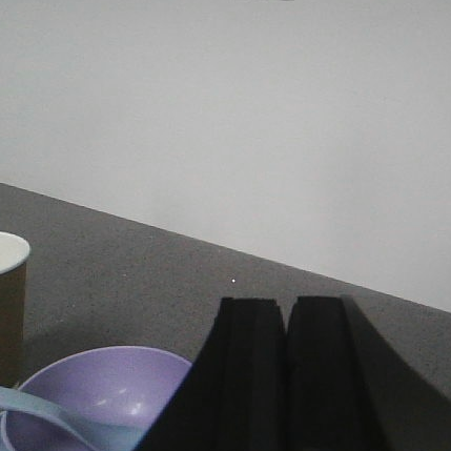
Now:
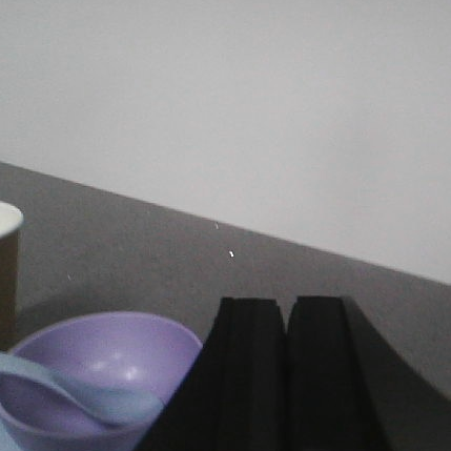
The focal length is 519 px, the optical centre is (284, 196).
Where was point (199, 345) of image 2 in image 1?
hidden
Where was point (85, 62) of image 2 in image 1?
[91, 88]
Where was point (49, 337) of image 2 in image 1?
[56, 373]
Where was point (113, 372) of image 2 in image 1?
[118, 408]
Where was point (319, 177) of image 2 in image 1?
[321, 204]
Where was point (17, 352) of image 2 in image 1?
[24, 387]
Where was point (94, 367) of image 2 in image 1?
[99, 402]
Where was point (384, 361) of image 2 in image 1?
on the gripper
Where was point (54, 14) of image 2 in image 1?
[61, 41]
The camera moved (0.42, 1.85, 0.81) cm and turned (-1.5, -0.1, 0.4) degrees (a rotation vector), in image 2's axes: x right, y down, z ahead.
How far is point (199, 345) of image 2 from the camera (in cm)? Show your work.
In image 1: hidden, so can't triangulate
Depth ≈ 38.3 cm
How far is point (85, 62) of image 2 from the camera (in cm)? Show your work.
In image 1: (91, 88)
Lens distortion: small
Without the rotation = (91, 88) rotated by (1.5, 0.1, -0.4) degrees = (90, 75)
Shift in y = 75 - 62 = 13 px
Pixels from centre = 75 - 196 = -121 px
Depth = (focal length * move down - pixels from centre * move ahead) / shift = (519 * 1.85 - (-121) * 0.81) / 13 = (960.15 - (-98.01)) / 13 = 1058.16 / 13 = 81.4 cm
